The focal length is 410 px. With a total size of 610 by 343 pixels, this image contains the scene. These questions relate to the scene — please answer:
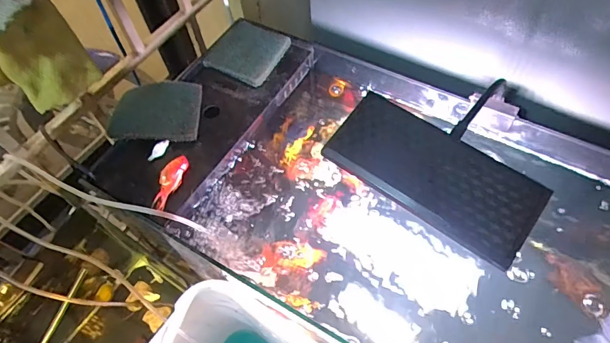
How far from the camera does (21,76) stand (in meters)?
0.416

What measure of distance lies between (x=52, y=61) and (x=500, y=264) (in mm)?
470

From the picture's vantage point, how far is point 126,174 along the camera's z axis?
45.2 cm

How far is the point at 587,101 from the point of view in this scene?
47.0cm

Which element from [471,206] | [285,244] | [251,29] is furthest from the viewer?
[251,29]

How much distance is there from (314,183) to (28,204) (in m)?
0.587

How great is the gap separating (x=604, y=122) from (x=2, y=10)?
0.624 metres

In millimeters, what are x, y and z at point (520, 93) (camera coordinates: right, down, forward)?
(259, -93, 491)

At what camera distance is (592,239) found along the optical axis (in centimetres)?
52.8

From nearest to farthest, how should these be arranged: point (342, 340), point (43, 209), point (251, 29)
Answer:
point (342, 340) → point (251, 29) → point (43, 209)

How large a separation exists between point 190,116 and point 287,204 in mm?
156

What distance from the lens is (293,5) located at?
801 mm

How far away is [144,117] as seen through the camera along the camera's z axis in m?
0.477

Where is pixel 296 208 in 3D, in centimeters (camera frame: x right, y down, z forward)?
(-0.9, 4.2, 45.3)

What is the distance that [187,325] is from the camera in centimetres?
43.7

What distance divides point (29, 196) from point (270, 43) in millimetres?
549

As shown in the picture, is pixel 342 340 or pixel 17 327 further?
pixel 17 327

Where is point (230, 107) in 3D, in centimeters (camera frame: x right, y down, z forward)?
(-9.3, -7.9, 50.8)

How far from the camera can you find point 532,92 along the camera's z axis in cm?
48.7

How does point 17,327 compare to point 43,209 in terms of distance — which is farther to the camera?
point 43,209

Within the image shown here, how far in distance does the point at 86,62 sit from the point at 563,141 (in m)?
0.532

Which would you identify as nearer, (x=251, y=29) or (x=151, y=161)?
(x=151, y=161)

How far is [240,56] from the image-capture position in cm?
52.8
